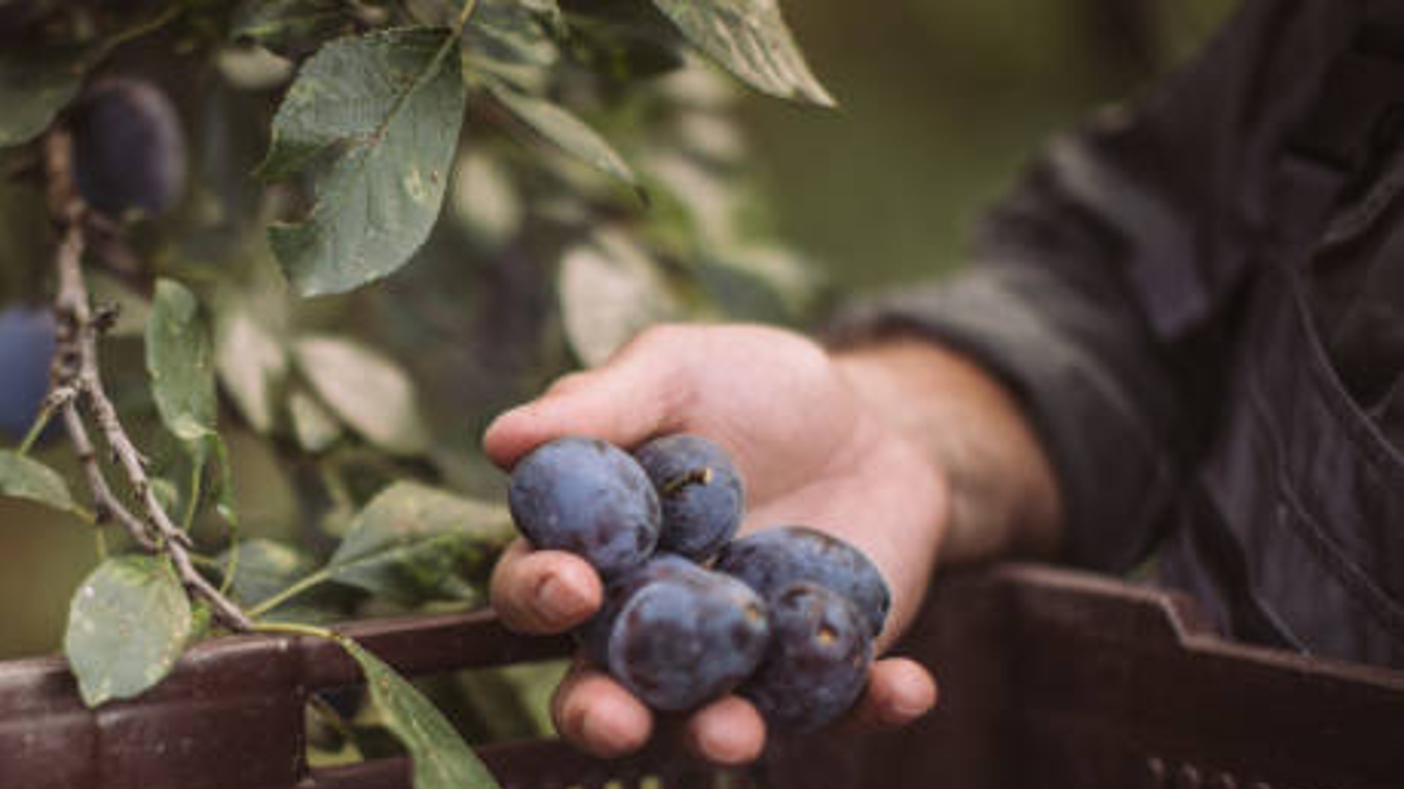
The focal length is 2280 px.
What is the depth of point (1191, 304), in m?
0.75
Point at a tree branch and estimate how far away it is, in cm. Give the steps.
Position in the image: (96, 402)
Edge pixels: (47, 133), (224, 622)
Apparent span = sqrt((224 - 47)^2 + (622 - 133)^2) = 520 px
Actual span ≈ 13.2 cm
Distance = focal length * actual span / apparent span = 2280 * 13.2 / 520 = 57.9 cm
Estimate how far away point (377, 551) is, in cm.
58.0
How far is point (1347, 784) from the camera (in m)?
0.55
